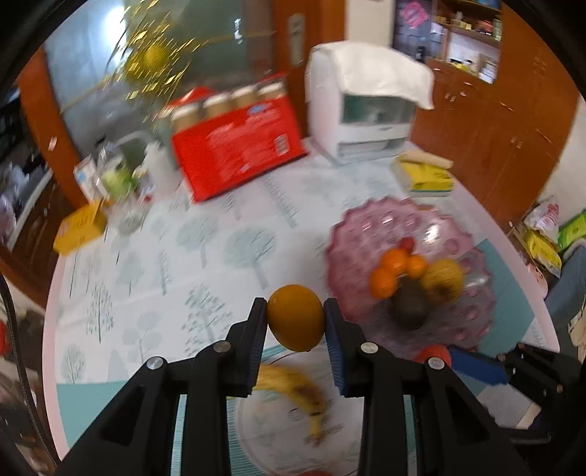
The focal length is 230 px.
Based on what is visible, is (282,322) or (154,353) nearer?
(282,322)

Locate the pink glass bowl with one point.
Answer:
(370, 227)

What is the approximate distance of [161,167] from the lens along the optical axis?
0.429m

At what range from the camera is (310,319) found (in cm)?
10.8

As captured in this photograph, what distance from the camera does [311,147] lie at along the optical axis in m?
0.570

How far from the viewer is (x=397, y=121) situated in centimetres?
45.3

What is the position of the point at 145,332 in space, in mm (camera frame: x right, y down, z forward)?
(-230, 133, 284)

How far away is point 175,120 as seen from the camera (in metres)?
0.337

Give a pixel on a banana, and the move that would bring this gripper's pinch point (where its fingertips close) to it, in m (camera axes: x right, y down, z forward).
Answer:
(300, 395), offset (0.010, 0.133, 0.088)

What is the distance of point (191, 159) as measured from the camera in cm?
37.7

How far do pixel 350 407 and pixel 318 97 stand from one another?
581 millimetres

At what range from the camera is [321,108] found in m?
0.440

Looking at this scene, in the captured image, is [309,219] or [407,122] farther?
[407,122]

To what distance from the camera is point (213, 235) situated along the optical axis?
39.6 cm

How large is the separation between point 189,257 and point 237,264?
9.2 centimetres

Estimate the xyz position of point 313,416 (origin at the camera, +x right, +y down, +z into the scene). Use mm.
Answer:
(26, 198, 211)

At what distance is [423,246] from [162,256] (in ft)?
1.546

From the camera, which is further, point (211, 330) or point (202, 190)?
point (202, 190)

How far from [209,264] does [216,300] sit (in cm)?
6.8
